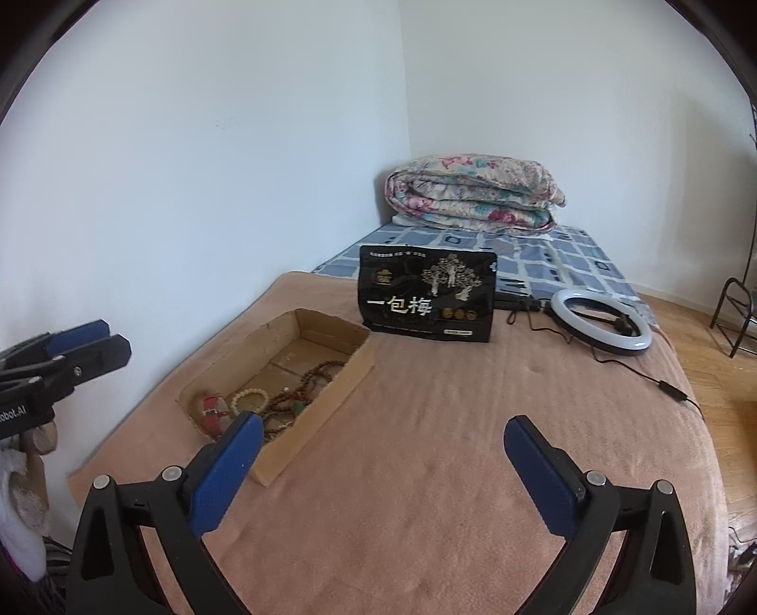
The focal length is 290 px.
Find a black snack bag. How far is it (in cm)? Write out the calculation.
Position in the image: (428, 299)
Endpoints: (356, 288), (495, 297)
Span in pixels = sqrt((495 - 356)**2 + (297 - 288)**2) = 139 px
True span ~ 23.6 cm
Distance = focal length * true span / span in pixels = 290 * 23.6 / 139 = 49.2 cm
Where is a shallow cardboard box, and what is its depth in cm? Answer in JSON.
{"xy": [331, 393], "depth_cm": 34.6}
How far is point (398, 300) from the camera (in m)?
0.497
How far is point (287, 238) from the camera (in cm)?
72.7
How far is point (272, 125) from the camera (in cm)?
55.5
